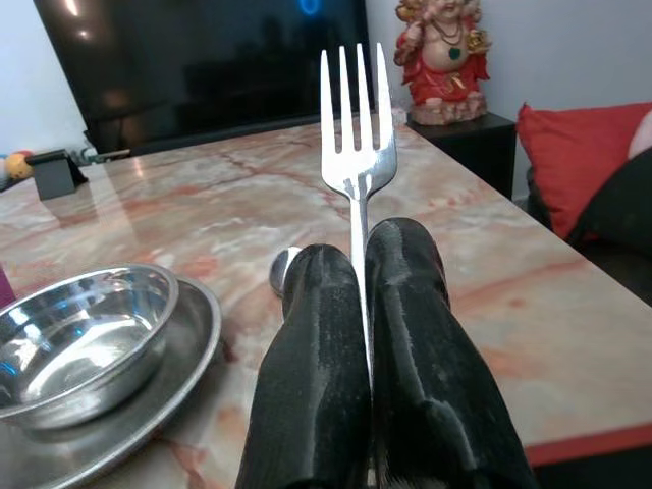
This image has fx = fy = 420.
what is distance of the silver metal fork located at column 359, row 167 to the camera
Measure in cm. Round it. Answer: 12 cm.
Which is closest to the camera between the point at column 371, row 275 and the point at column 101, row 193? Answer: Going with the point at column 371, row 275.
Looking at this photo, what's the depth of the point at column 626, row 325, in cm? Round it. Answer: Around 25 cm.
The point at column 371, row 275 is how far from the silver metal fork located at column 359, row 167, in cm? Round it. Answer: Close to 5 cm.
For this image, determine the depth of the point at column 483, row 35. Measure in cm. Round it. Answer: It's roughly 127 cm from the lens.
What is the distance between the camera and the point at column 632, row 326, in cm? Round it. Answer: I'd say 25 cm.
